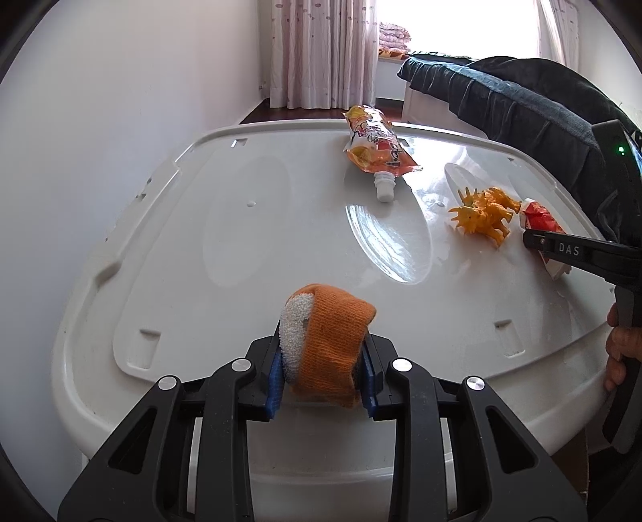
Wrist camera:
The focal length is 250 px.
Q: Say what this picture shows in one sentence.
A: A black gripper holds a rolled orange and white fabric item above a white plastic surface with a few small objects on it.
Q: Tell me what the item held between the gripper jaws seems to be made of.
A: Knitted fabric
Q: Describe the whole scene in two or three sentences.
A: A gripper holds a bundled orange and white cloth item over a glossy white surface, where a capped pouch, an orange dinosaur-like toy and a red and white packet are lying. A hand holding a black device marked DAS is at the right. Behind them are a bright window with pale patterned curtains and dark bedding.
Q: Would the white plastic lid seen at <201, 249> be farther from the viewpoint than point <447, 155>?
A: no
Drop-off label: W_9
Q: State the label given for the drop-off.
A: The drop-off label is W_9.
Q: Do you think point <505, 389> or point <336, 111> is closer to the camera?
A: point <505, 389>
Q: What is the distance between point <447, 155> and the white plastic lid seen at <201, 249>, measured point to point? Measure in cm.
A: 32.6 centimetres
